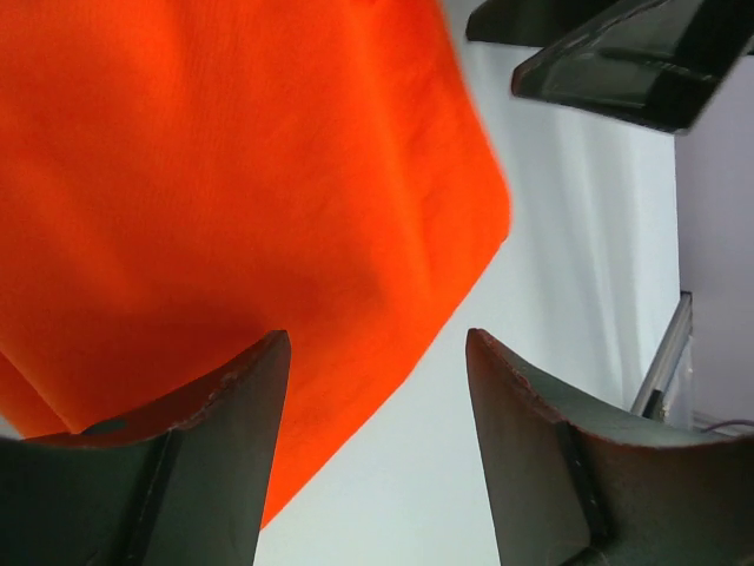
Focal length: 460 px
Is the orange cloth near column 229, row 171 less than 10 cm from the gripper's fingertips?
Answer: Yes.
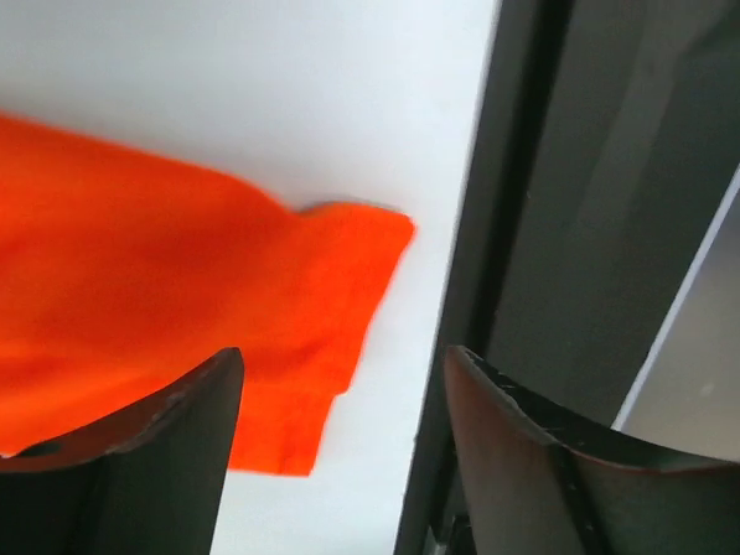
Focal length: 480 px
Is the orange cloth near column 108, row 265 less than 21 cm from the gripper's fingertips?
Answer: Yes.
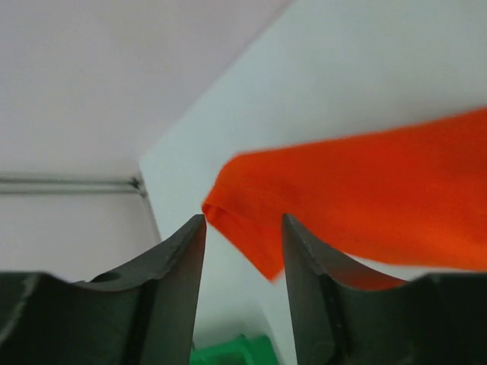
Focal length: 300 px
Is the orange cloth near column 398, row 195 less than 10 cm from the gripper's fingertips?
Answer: No.
